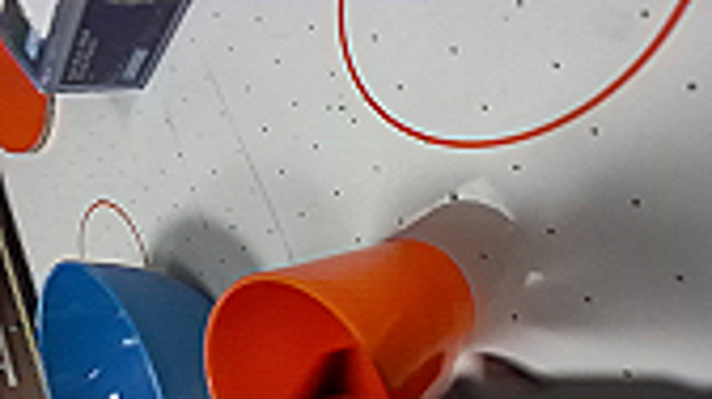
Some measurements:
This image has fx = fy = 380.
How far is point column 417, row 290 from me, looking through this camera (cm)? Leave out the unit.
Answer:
12.0
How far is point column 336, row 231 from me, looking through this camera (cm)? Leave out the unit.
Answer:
19.1
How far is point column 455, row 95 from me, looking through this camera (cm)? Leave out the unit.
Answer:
14.8
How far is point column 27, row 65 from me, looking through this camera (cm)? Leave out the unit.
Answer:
22.0
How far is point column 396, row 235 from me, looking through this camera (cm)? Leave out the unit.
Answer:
17.1
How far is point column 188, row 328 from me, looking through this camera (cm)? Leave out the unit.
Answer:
20.5
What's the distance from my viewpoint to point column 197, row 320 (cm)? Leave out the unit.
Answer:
21.6
